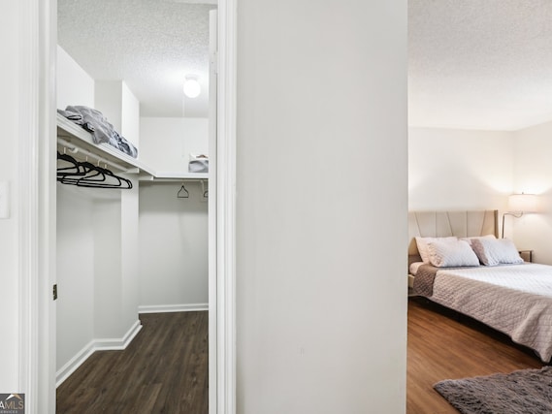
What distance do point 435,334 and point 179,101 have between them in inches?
151

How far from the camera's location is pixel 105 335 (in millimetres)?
2630

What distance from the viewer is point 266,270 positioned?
1118 millimetres

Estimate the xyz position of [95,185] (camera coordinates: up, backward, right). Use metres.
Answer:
(0.16, -2.18, -1.37)

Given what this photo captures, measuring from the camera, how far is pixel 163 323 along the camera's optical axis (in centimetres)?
330

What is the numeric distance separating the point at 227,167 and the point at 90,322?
2.45 m

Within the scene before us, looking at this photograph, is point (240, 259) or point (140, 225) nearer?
point (240, 259)

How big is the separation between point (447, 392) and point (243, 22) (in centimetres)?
257

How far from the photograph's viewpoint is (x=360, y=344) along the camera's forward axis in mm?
1173

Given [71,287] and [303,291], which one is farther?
[71,287]

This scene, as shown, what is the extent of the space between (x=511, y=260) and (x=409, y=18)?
366cm

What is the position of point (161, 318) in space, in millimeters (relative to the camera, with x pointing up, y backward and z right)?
(-1343, -3465, -1379)

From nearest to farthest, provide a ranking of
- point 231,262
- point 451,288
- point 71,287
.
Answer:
point 231,262
point 71,287
point 451,288

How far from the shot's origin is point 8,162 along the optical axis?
100cm

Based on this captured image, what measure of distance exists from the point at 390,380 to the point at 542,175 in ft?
15.9

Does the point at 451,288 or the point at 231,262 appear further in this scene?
the point at 451,288

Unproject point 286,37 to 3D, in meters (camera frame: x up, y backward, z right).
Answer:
(0.66, -1.12, 0.04)

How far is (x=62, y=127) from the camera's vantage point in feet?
4.31

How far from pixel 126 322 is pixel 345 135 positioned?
8.97ft

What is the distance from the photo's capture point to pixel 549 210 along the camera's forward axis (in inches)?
167

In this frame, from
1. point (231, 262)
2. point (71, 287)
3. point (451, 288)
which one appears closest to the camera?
point (231, 262)

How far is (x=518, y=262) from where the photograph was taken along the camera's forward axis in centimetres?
404

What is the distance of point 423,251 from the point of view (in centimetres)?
412
